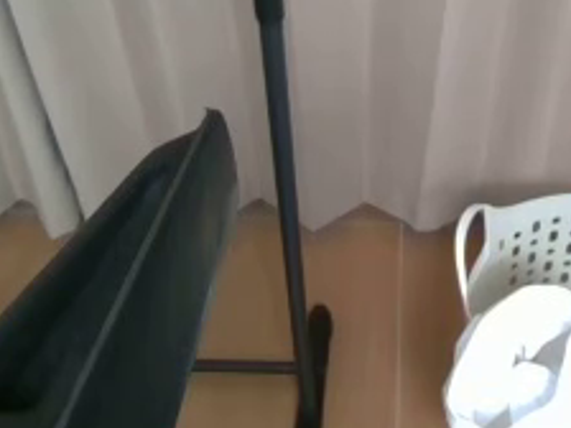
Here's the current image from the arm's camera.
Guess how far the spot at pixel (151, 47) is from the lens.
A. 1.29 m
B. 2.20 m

A. 1.29 m

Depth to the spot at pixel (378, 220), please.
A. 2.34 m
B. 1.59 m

B. 1.59 m

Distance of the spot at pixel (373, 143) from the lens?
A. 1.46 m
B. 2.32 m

A. 1.46 m

